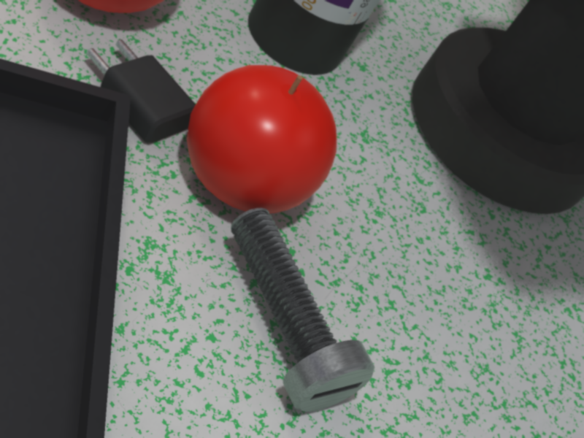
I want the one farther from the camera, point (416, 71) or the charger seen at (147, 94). Measured from the camera, the farther of point (416, 71) and the charger seen at (147, 94) is point (416, 71).
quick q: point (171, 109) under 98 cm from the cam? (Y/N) Y
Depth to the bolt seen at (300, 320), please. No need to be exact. The distance between the lens and the bolt seen at (300, 320) is 46 cm.
